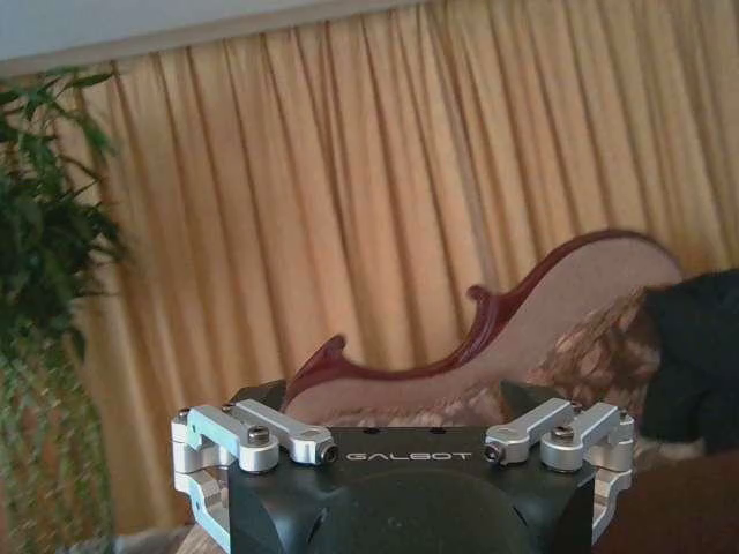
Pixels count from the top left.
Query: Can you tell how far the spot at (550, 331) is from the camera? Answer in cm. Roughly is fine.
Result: 165
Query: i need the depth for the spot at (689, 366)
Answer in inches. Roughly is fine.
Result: 46
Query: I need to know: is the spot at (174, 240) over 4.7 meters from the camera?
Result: nope
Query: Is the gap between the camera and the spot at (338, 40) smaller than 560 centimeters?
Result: yep
